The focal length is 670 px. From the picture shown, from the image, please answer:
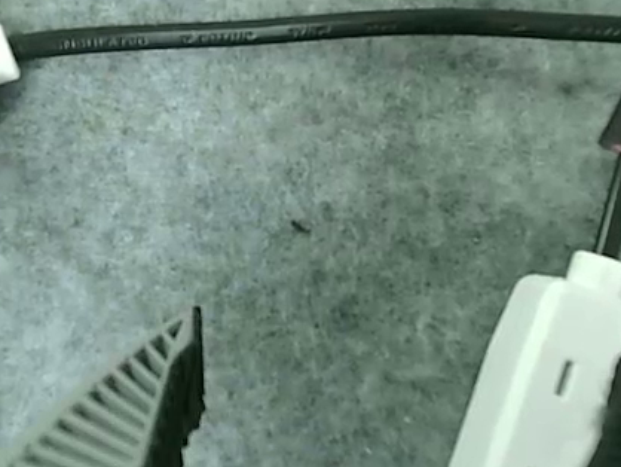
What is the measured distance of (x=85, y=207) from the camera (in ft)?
0.46

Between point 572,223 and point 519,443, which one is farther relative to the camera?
point 572,223

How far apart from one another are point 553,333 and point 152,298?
82mm

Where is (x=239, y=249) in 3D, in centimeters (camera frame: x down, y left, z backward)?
(0.3, 1.5, -14.6)

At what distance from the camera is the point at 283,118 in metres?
0.15

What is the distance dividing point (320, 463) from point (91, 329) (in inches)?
2.25

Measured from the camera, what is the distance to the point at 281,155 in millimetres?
147

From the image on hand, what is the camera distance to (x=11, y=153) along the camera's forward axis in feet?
0.46

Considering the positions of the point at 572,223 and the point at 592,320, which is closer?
the point at 592,320

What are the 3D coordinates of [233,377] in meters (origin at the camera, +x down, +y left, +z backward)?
(0.031, 0.017, -0.145)

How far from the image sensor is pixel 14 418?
0.457ft

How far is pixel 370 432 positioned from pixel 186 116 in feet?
0.26

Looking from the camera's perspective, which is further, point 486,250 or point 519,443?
point 486,250

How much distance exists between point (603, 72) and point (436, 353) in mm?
74

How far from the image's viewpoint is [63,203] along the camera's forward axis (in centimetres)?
14.1

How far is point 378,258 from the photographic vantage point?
0.15m

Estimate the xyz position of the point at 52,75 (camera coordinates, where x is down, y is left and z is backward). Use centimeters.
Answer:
(-3.4, 5.5, -14.0)

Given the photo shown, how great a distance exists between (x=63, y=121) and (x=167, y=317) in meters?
0.05

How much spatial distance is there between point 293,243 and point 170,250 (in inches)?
1.06

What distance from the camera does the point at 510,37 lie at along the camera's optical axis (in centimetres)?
15.4

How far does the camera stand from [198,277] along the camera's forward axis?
14.5 cm
